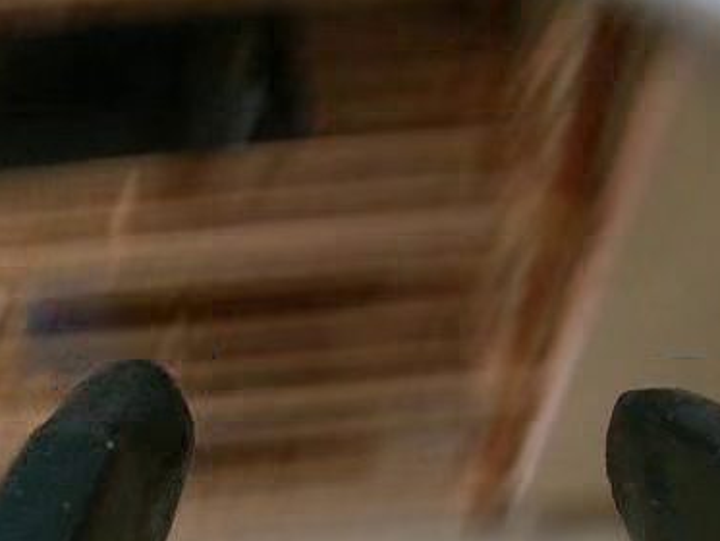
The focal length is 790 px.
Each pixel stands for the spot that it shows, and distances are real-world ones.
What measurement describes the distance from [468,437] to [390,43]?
382 millimetres

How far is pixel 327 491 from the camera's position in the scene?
0.87m

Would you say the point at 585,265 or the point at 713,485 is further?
the point at 585,265

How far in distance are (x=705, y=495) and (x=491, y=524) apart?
2.669 ft

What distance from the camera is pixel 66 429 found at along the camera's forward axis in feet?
0.24

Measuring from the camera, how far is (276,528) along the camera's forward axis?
2.748 ft

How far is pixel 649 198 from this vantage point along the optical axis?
1.381ft

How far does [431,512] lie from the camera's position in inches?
33.41

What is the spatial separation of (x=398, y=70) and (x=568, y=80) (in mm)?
228

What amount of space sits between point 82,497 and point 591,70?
0.40 meters

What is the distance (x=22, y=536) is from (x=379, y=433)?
0.74m

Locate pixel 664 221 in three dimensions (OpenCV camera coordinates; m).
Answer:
(0.169, -0.027, 0.437)

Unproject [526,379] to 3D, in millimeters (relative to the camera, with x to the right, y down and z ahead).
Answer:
(149, 98, 695)

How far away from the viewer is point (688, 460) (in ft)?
0.27

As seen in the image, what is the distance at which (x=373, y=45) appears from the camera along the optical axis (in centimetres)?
65.1

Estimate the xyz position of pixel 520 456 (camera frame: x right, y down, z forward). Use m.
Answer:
(0.157, 0.183, 0.755)

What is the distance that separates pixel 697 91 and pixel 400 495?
0.60m

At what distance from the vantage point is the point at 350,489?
86.7cm

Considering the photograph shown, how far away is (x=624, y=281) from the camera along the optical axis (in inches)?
18.95
